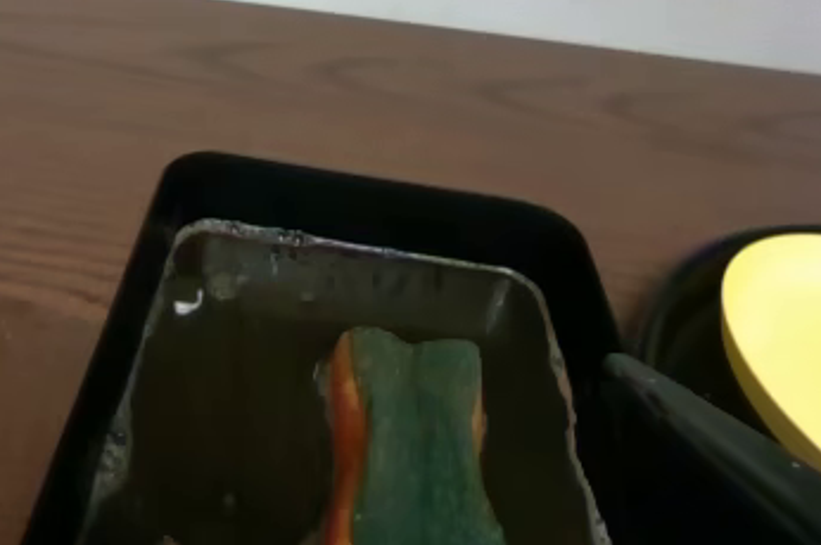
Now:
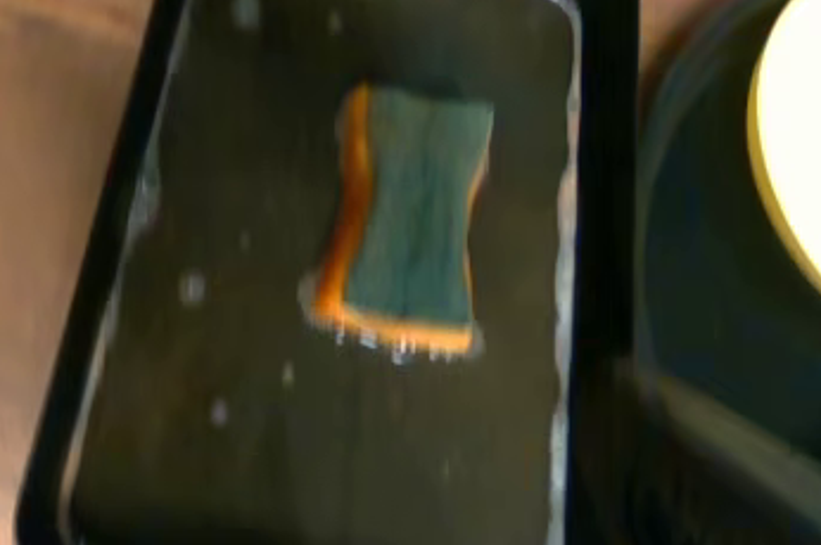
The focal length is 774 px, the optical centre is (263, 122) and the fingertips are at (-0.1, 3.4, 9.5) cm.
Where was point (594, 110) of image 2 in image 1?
[579, 366]
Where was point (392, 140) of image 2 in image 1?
[381, 372]
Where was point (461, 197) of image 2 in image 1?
[465, 430]
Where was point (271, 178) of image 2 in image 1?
[253, 441]
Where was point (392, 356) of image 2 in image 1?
out of view
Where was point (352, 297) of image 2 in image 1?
[362, 533]
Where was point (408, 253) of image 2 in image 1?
[419, 489]
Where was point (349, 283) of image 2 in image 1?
[357, 518]
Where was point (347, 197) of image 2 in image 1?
[340, 442]
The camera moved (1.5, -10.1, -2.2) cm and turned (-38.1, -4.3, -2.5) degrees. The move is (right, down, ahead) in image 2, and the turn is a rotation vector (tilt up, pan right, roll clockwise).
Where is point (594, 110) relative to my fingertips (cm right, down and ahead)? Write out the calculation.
Match in image 1: (579, 366)
Lens distortion: small
Without the rotation = (579, 366) rotated by (38.1, 4.3, 2.5) degrees = (656, -154)
Shift in y = -154 − 110 = -264 px
Pixels from centre = -154 − 122 = -276 px
Depth = (focal length × move down − pixels from centre × move ahead) ÷ shift = (774 × (-10.1) − (-276) × (-2.2)) ÷ (-264) = (-7817.4 − 607.2) ÷ (-264) = -8424.6 ÷ (-264) = 31.9 cm
Right of the camera = (x − centre x) × depth ÷ focal length = (594 − 263) × 31.9 ÷ 774 = 13.6 cm
Down from the camera = (y − centre y) × depth ÷ focal length = (110 − 122) × 31.9 ÷ 774 = -0.5 cm
Offset = (right, down, depth) − fingertips = (13.6, -0.5, 31.9) − (-0.1, 3.4, 9.5) = (13.7, -3.9, 22.4) cm
Between the fingers? no
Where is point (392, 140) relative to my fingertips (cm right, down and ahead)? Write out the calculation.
Match in image 1: (381, 372)
Lens distortion: small
Without the rotation = (381, 372) rotated by (38.1, 4.3, 2.5) degrees = (446, -156)
Shift in y = -156 − 140 = -296 px
Pixels from centre = -156 − 122 = -278 px
Depth = (focal length × move down − pixels from centre × move ahead) ÷ shift = (774 × (-10.1) − (-278) × (-2.2)) ÷ (-296) = (-7817.4 − 611.6) ÷ (-296) = -8429 ÷ (-296) = 28.5 cm
Right of the camera = (x − centre x) × depth ÷ focal length = (392 − 263) × 28.5 ÷ 774 = 4.8 cm
Down from the camera = (y − centre y) × depth ÷ focal length = (140 − 122) × 28.5 ÷ 774 = 0.7 cm
Offset = (right, down, depth) − fingertips = (4.8, 0.7, 28.5) − (-0.1, 3.4, 9.5) = (4.9, -2.7, 19.0) cm
Between the fingers? no
